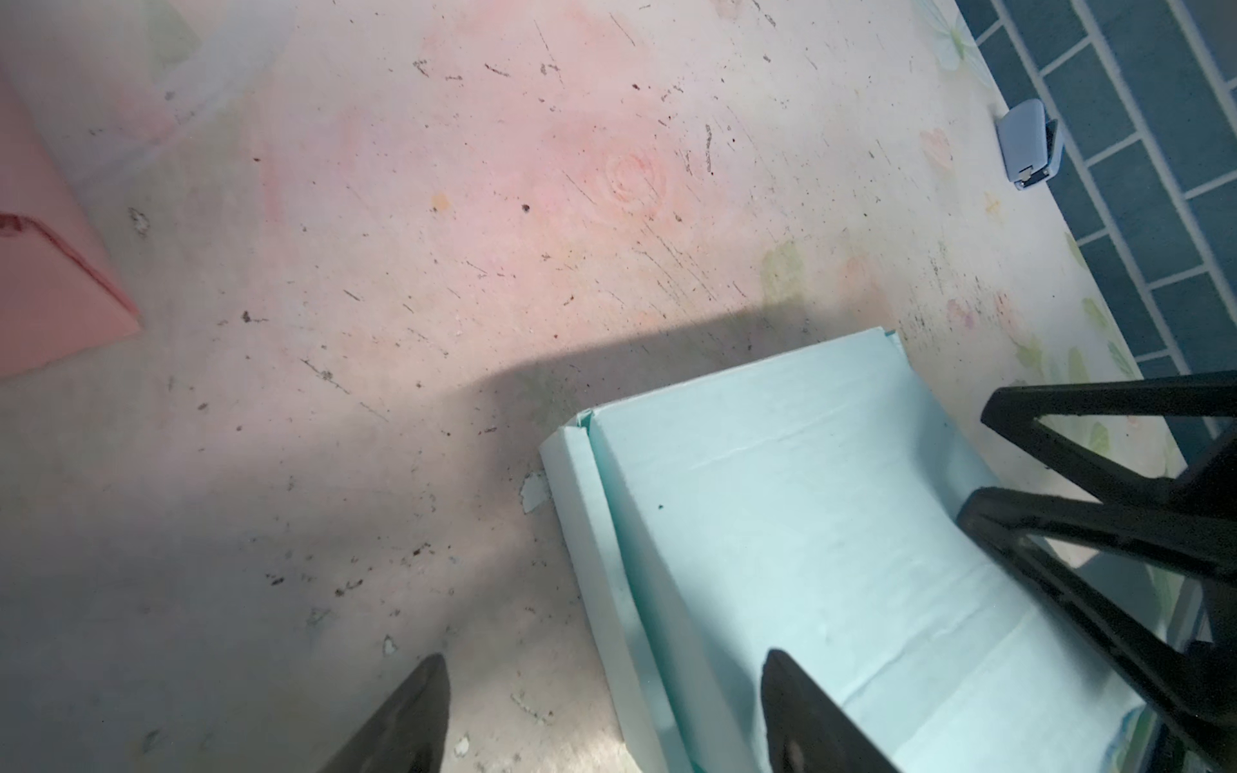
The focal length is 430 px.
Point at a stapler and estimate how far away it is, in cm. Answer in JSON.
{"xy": [1028, 135], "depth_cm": 35.7}
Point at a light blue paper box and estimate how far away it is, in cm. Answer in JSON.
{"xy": [762, 492], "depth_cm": 12.8}
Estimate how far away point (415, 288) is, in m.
0.15
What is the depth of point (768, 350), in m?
0.21
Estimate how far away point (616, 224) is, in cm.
19.3
